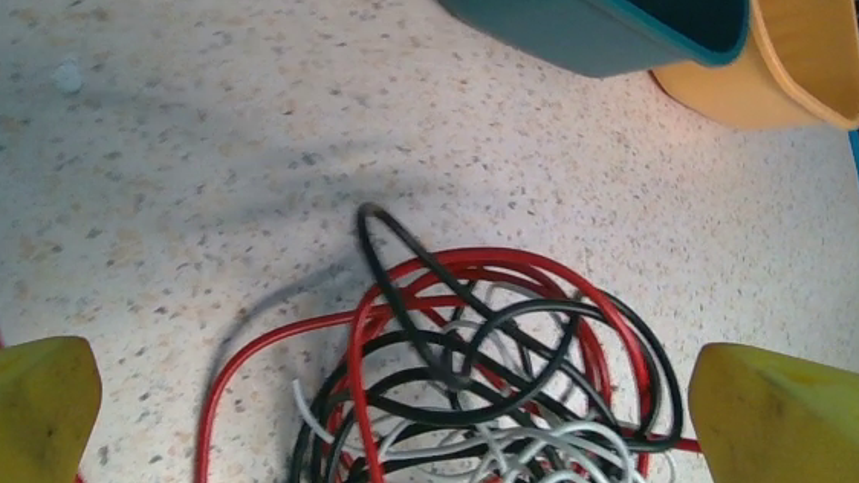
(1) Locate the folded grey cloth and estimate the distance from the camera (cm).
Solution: I'd need a view that shows the folded grey cloth, and this one doesn't.
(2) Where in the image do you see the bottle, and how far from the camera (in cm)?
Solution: No bottle in view, so I can't say.
